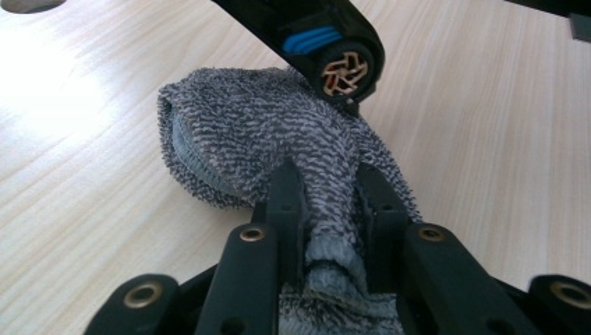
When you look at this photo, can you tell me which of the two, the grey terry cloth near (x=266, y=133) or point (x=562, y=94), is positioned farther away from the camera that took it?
point (x=562, y=94)
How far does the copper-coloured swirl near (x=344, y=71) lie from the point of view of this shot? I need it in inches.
4 inches
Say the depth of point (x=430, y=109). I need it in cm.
21 centimetres
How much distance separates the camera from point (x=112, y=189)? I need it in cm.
16 centimetres
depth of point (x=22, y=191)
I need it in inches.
6 inches
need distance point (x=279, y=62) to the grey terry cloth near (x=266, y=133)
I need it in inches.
6 inches
